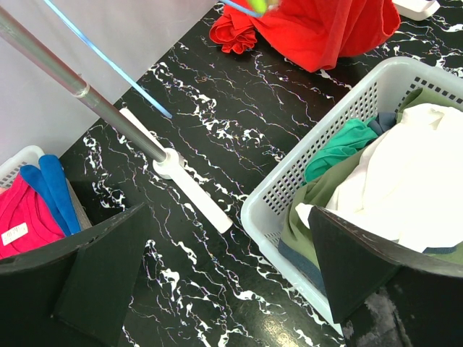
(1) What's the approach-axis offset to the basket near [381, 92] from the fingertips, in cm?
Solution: Approx. 30.8 cm.
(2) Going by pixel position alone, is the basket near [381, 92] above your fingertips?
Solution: Yes.
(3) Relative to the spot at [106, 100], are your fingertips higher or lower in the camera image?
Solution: The fingertips are lower in the camera image.
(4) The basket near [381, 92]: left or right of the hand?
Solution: Easy: right.
